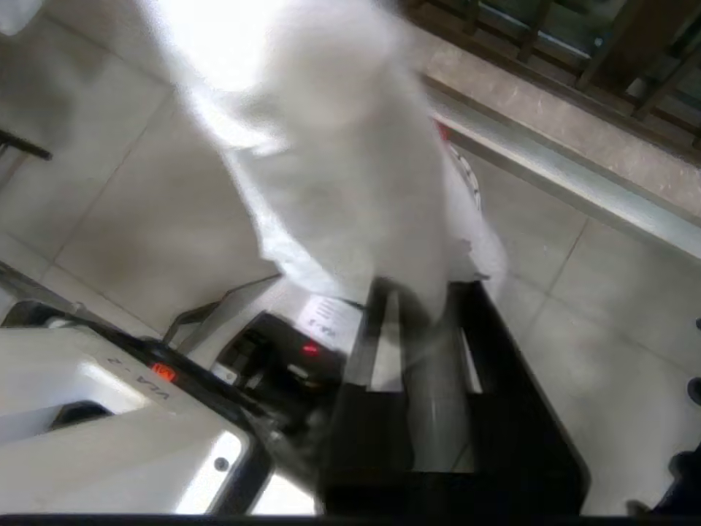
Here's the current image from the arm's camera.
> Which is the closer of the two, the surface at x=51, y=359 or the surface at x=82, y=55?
surface at x=51, y=359
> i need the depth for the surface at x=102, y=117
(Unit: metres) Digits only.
1.37
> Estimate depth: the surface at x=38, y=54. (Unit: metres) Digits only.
1.45
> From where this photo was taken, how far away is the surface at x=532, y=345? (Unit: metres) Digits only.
1.01
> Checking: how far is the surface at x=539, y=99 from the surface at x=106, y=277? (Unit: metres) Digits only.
1.15
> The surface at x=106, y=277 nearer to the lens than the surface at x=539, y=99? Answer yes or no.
No
